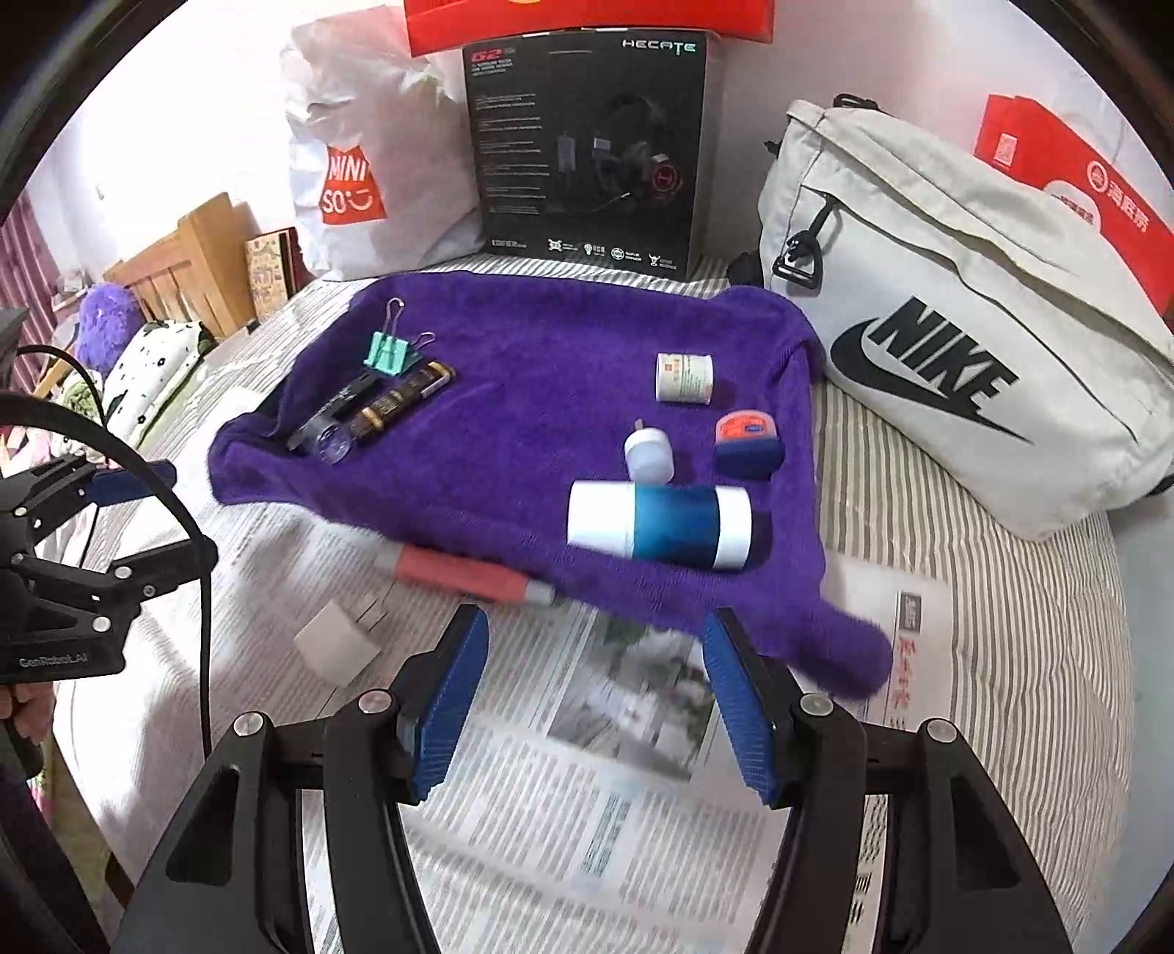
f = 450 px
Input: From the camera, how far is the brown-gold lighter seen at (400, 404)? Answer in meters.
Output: 0.262 meters
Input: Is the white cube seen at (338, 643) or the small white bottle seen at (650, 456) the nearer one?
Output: the white cube
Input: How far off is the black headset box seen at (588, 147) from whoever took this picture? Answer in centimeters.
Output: 29.4 centimeters
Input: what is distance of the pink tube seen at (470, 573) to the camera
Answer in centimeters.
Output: 19.6 centimeters
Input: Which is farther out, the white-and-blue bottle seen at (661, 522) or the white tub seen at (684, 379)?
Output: the white tub
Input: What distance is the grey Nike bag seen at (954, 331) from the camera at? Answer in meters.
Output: 0.186 meters
